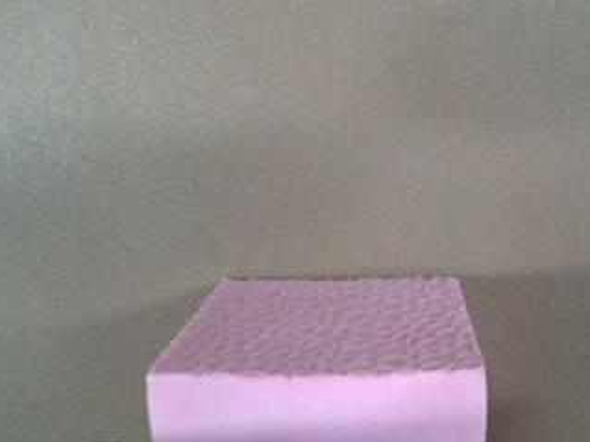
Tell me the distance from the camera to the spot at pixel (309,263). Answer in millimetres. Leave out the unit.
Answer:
179
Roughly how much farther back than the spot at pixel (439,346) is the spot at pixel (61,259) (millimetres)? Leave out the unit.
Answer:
57
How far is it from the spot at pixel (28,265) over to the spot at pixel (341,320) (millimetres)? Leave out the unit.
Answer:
87
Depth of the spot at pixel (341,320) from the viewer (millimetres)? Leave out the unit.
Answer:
148
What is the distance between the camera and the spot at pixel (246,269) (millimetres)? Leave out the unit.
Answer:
181
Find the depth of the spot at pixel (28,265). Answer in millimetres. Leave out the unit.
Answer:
189
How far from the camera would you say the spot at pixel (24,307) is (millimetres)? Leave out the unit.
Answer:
192
